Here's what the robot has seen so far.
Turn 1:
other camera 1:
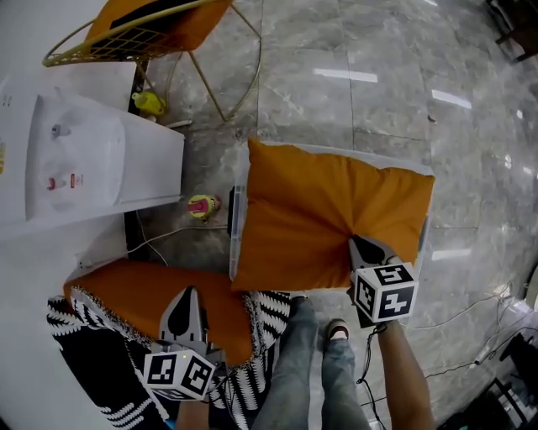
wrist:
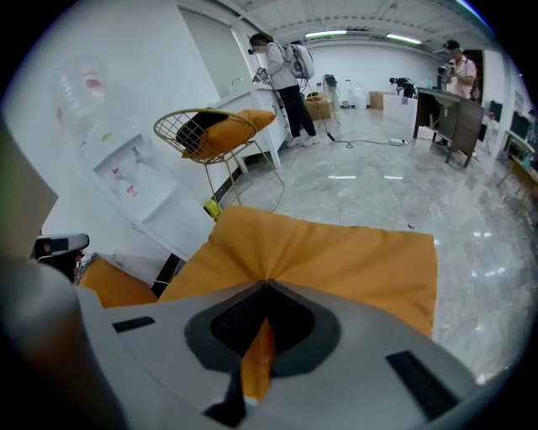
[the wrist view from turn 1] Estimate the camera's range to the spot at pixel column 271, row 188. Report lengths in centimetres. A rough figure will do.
102

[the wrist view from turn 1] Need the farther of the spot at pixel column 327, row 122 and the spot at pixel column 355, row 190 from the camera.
spot at pixel column 327, row 122

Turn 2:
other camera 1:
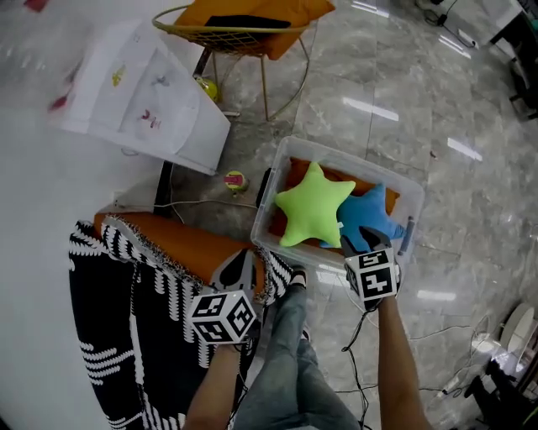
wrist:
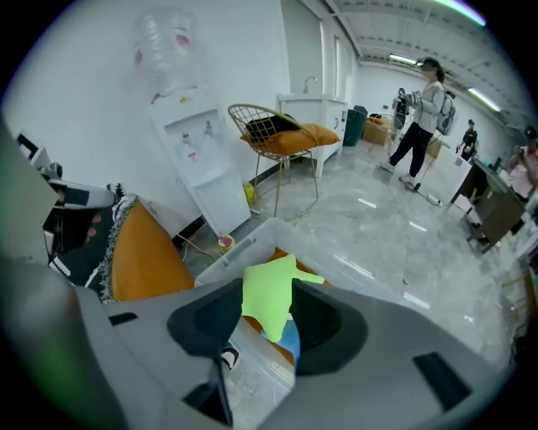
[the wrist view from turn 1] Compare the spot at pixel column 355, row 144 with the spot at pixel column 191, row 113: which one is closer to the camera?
spot at pixel column 191, row 113

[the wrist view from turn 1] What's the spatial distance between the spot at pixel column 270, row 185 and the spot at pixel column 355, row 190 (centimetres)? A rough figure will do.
66

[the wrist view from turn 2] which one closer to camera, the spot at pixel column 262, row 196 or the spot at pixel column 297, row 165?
spot at pixel column 262, row 196

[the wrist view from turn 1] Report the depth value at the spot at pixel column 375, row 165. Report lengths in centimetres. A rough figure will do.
83

